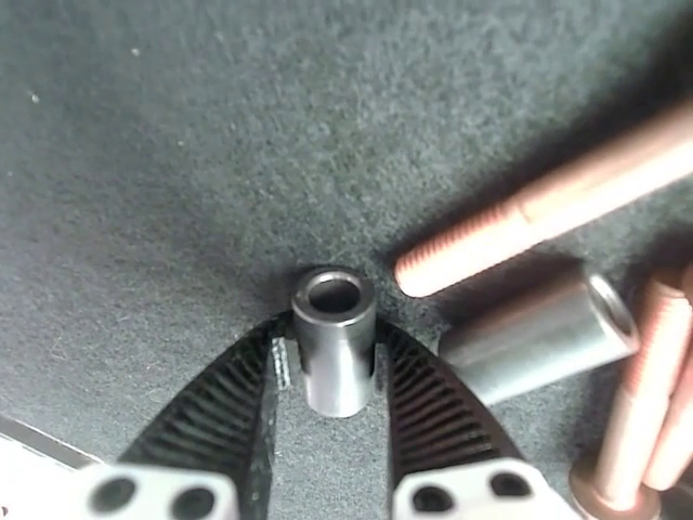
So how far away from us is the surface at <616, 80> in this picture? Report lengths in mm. ~82 millimeters
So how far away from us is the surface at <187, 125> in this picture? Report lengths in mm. ~99 millimeters
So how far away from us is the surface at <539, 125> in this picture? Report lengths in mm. ~89 millimeters
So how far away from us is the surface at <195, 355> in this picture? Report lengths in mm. ~149 millimeters
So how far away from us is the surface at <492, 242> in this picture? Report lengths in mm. ~96 millimeters
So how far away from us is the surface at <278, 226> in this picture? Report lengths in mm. ~112 millimeters
